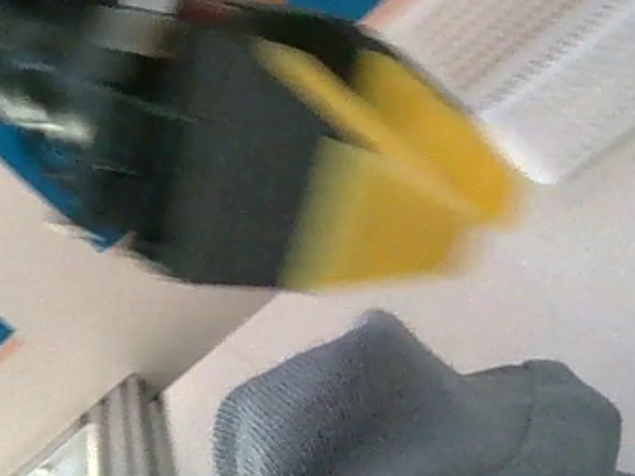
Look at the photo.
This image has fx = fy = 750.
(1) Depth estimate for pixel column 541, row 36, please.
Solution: 722 millimetres.
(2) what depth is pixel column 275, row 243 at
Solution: 166 millimetres.
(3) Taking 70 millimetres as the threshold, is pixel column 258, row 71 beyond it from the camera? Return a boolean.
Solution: True
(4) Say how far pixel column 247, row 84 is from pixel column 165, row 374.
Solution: 682 millimetres.
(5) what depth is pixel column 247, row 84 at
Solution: 162 millimetres.
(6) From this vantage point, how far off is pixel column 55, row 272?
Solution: 720 millimetres.
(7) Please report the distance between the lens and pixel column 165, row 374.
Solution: 801 millimetres.
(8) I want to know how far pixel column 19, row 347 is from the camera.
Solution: 742 millimetres.
